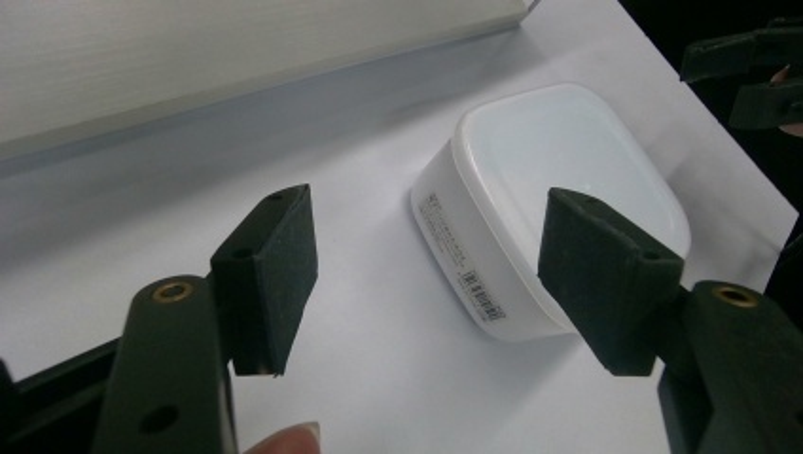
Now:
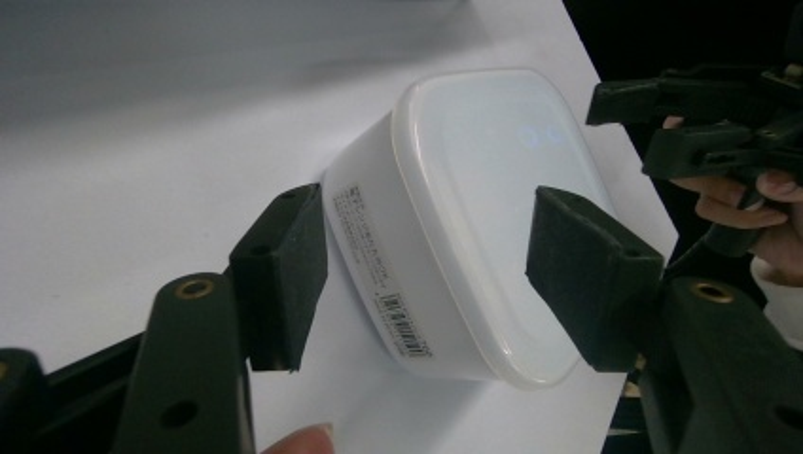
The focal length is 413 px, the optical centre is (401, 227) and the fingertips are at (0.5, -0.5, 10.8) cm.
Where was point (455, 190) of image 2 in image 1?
[505, 186]
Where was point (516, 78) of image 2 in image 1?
[558, 93]
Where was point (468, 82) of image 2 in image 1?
[509, 103]
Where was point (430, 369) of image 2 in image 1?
[510, 330]
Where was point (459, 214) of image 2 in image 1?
[509, 203]
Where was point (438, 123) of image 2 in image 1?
[486, 139]
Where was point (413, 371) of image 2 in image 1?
[496, 334]
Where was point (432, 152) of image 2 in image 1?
[484, 161]
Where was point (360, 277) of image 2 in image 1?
[445, 261]
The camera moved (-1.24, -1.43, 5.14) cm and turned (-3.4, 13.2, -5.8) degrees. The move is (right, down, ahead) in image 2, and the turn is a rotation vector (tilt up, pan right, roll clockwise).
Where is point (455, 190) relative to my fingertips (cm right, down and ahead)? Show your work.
In image 1: (505, 186)
Lens distortion: small
Without the rotation = (505, 186) rotated by (3.4, -13.2, 5.8) degrees = (413, 168)
Disparity in x = 413 - 455 = -42 px
Pixels from centre = 413 - 401 = 12 px
Depth = (focal length × move right - pixels from centre × move ahead) / disparity = (413 × (-1.24) - 12 × 5.14) / (-42) = (-512.12 - 61.68) / (-42) = -573.8 / (-42) = 13.7 cm
Right of the camera = (x - centre x) × depth / focal length = (455 - 401) × 13.7 / 413 = 1.8 cm
Down from the camera = (y - centre y) × depth / focal length = (190 - 227) × 13.7 / 413 = -1.2 cm
Offset = (right, down, depth) - fingertips = (1.8, -1.2, 13.7) - (0.5, -0.5, 10.8) = (1.3, -0.7, 2.9) cm
Would the fingertips close on that exact spot? no
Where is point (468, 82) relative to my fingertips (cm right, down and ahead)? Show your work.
In image 1: (509, 103)
Lens distortion: small
Without the rotation = (509, 103) rotated by (3.4, -13.2, 5.8) degrees = (426, 87)
Disparity in x = 426 - 468 = -42 px
Pixels from centre = 426 - 401 = 25 px
Depth = (focal length × move right - pixels from centre × move ahead) / disparity = (413 × (-1.24) - 25 × 5.14) / (-42) = (-512.12 - 128.5) / (-42) = -640.62 / (-42) = 15.3 cm
Right of the camera = (x - centre x) × depth / focal length = (468 - 401) × 15.3 / 413 = 2.5 cm
Down from the camera = (y - centre y) × depth / focal length = (82 - 227) × 15.3 / 413 = -5.4 cm
Offset = (right, down, depth) - fingertips = (2.5, -5.4, 15.3) - (0.5, -0.5, 10.8) = (2.0, -4.9, 4.5) cm
Would the fingertips close on that exact spot? no
